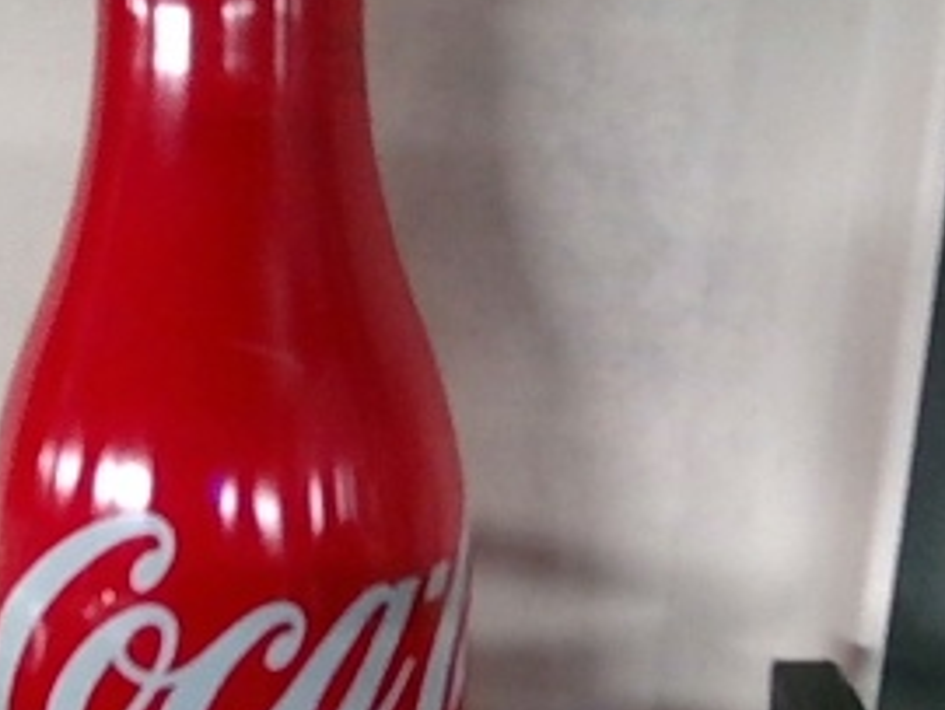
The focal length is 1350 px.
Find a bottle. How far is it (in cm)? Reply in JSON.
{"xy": [222, 599], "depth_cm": 12.6}
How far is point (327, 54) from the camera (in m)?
0.139
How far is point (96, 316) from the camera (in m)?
0.133
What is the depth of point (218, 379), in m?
0.129
